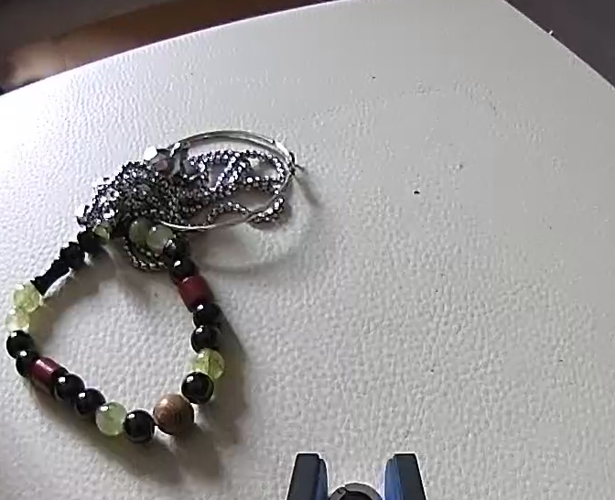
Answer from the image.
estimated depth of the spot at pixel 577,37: 59.2 cm
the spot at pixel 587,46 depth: 58.2 cm
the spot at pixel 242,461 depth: 12.1 cm
